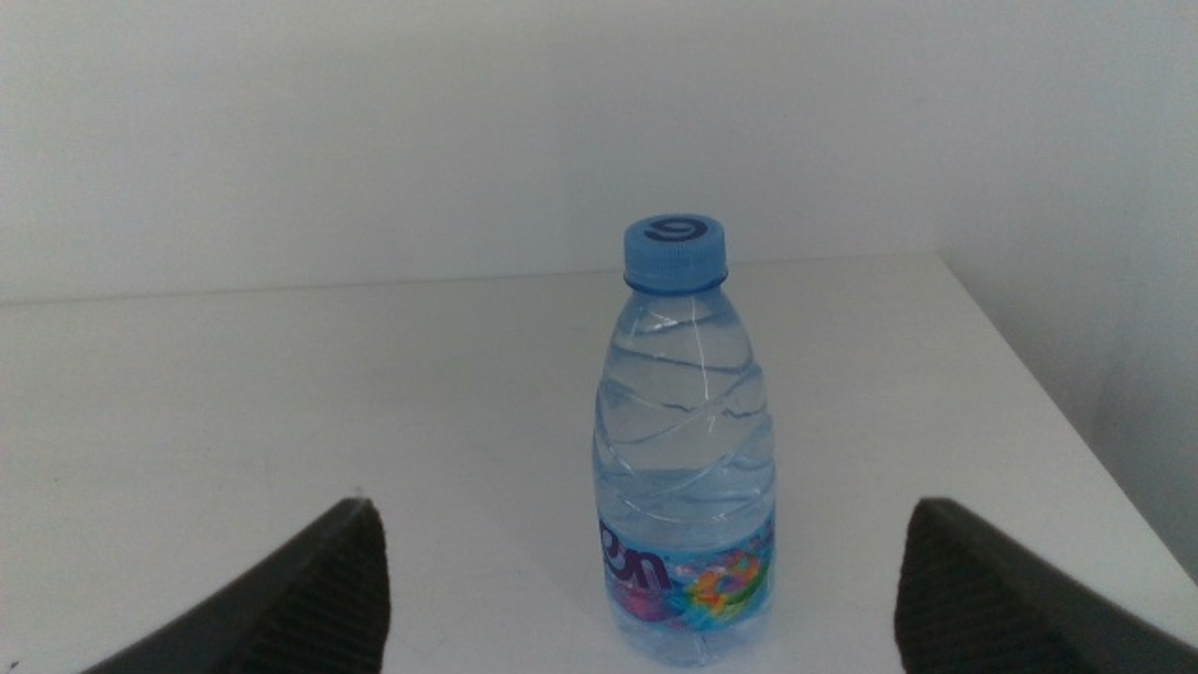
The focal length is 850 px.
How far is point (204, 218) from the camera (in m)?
0.645
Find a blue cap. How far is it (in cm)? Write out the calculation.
Pixel: (676, 259)
Opposite edges: (626, 256), (725, 251)
Span in pixels = √((725 − 626)² + (256 − 251)²) = 99 px
True span ≈ 2.9 cm
Depth = focal length × true span / span in pixels = 850 × 2.9 / 99 = 24.9 cm
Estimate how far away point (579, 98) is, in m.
0.589
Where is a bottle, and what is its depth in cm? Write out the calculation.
Pixel: (684, 427)
Opposite edges: (594, 440), (772, 440)
Span in pixels = 772 − 594 = 178 px
True span ≈ 6.0 cm
Depth = focal length × true span / span in pixels = 850 × 6.0 / 178 = 28.7 cm
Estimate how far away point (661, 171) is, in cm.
61.4
